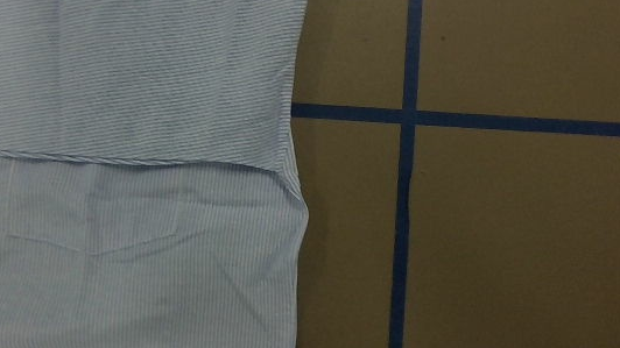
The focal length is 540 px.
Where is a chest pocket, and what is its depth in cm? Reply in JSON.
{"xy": [93, 210], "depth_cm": 34.8}
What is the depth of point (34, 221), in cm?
34.7
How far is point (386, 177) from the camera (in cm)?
36.6
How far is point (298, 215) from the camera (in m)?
0.352
